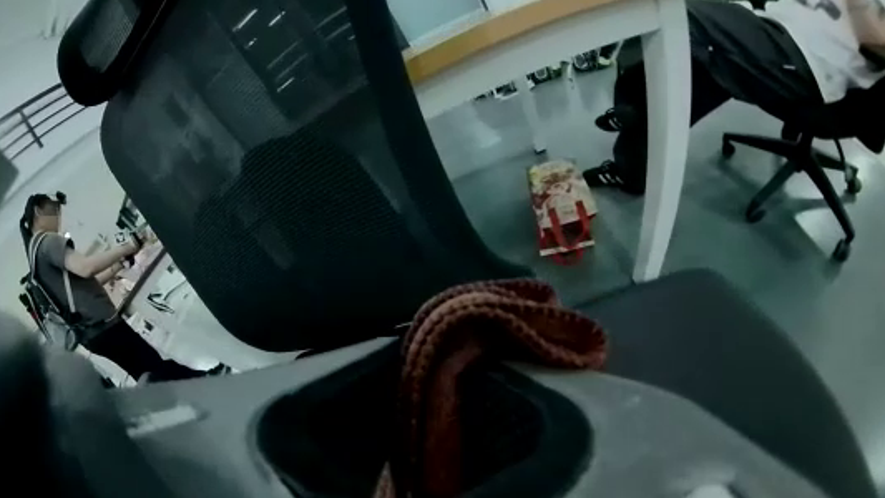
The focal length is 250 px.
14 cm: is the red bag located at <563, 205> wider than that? yep
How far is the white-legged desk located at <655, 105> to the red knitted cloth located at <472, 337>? About 45.0 cm, straight-line.
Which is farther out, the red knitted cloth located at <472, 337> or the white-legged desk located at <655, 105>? The farther one is the white-legged desk.
